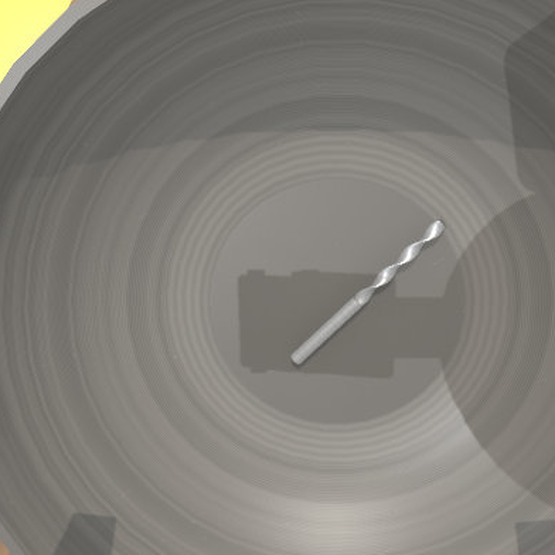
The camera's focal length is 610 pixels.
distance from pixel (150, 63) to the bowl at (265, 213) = 55 mm.
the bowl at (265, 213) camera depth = 182 mm.
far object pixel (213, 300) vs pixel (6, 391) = Pixel (213, 300).
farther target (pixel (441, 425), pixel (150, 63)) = Pixel (441, 425).
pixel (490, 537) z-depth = 177 mm.
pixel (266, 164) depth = 177 mm.
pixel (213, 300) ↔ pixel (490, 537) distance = 107 mm.
